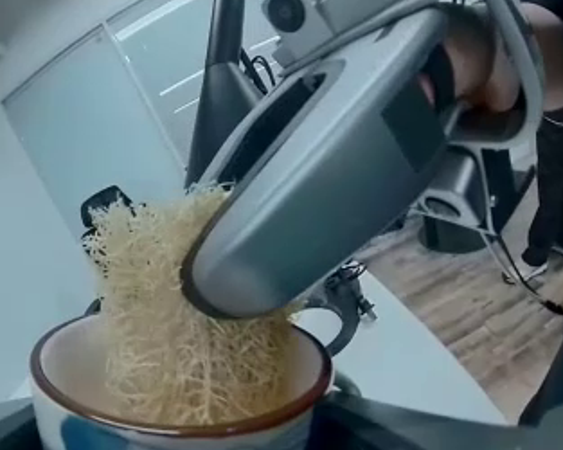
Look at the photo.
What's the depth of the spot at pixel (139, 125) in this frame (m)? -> The spot at pixel (139, 125) sits about 1.82 m away.
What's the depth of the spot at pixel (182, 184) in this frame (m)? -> The spot at pixel (182, 184) sits about 2.01 m away.
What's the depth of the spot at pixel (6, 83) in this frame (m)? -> The spot at pixel (6, 83) sits about 1.36 m away.
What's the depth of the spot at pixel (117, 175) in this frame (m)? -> The spot at pixel (117, 175) sits about 1.86 m away.
